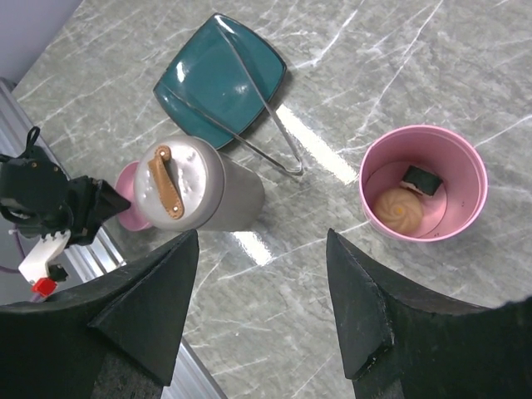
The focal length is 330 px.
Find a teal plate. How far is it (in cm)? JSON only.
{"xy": [205, 76], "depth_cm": 52.3}
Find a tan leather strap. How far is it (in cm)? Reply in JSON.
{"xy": [169, 194], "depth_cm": 34.2}
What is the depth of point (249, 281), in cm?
48.3
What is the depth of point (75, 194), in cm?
43.0
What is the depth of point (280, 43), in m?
0.511
